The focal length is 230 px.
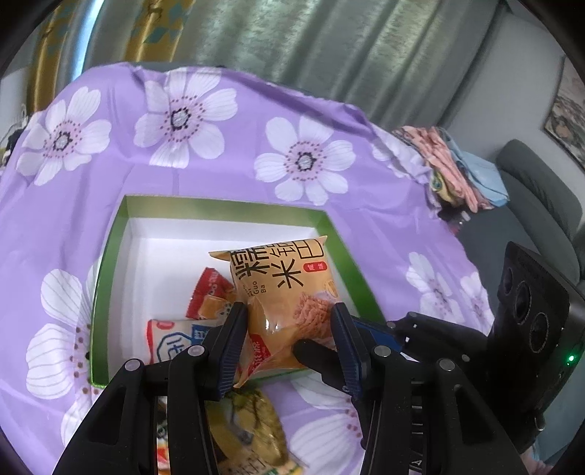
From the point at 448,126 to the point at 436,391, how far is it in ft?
5.195

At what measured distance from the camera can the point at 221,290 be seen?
0.724 ft

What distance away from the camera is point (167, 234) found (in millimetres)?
258

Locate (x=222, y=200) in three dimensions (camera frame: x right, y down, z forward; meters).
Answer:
(-0.079, -0.057, 0.250)

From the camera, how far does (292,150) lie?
474 millimetres

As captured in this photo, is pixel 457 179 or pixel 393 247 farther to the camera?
pixel 457 179

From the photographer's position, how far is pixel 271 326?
0.108 m

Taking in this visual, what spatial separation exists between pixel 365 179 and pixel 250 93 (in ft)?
1.125

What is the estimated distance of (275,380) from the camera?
0.201 m

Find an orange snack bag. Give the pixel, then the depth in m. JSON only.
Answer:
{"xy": [285, 292], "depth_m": 0.121}

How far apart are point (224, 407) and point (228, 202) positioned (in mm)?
213

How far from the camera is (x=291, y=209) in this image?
0.295 meters

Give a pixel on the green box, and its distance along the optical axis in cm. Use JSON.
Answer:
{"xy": [110, 278], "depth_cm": 15.6}

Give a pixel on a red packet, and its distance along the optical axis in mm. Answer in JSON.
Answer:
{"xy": [210, 296], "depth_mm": 212}

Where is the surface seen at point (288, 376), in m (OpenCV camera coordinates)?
(-0.002, 0.132, 0.207)

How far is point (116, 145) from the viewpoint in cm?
32.9

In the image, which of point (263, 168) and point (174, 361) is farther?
point (263, 168)

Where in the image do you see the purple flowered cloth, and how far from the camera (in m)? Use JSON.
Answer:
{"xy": [176, 121], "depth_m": 0.355}

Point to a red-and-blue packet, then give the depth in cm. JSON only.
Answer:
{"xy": [172, 342], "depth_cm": 17.3}

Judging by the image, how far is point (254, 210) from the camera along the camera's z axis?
0.277 meters

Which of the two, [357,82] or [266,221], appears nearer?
[266,221]

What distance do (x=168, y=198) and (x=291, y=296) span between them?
0.188 meters

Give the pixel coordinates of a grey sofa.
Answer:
(541, 205)
